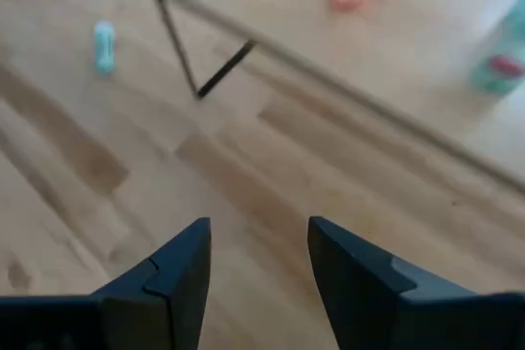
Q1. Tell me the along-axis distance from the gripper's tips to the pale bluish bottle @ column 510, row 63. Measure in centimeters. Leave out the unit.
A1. 6.8

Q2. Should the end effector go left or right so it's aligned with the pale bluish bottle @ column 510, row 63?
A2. right

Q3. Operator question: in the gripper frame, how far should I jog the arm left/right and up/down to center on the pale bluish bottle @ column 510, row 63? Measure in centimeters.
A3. 12.5 right and 5.3 up

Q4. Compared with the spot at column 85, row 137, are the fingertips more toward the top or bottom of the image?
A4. bottom

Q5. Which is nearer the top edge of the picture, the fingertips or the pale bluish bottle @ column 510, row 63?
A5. the pale bluish bottle @ column 510, row 63

